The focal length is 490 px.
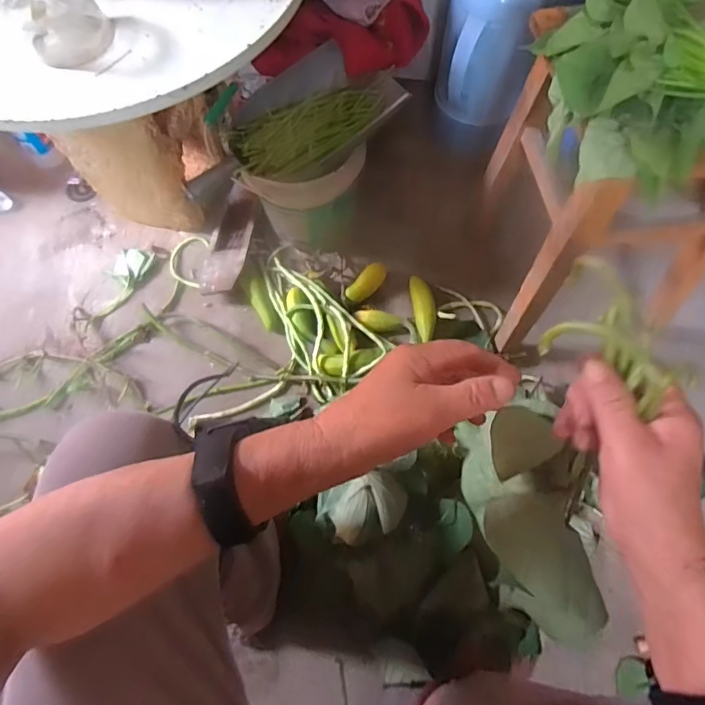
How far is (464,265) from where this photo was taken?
925mm

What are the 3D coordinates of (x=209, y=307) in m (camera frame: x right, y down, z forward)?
(-0.257, -0.088, 0.877)

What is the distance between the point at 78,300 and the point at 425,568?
722 millimetres

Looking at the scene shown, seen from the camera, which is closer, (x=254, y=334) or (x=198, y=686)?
(x=198, y=686)

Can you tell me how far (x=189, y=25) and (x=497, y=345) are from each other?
0.625 m

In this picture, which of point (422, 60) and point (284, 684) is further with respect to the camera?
point (422, 60)

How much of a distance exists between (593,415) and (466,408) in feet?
0.267

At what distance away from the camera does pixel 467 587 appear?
2.171 ft

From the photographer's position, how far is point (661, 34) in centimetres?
39.6

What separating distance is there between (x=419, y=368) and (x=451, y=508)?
14.83 inches

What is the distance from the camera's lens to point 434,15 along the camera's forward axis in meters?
0.849

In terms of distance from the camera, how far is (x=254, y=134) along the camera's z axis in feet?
2.292

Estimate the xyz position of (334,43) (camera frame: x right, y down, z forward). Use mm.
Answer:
(-28, -481, 697)

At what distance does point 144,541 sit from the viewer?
0.927ft

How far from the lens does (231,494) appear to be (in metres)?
0.296

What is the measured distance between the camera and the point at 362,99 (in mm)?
704

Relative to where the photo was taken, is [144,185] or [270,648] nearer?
[270,648]

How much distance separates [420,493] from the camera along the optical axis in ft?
2.112

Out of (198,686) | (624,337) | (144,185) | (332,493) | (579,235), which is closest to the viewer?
(624,337)

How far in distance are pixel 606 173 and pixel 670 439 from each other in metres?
0.252

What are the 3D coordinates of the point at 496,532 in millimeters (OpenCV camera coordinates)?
(111, 134, 406)

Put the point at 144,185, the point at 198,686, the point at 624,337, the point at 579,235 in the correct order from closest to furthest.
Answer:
the point at 624,337, the point at 198,686, the point at 579,235, the point at 144,185

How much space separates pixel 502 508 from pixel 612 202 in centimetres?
32.0
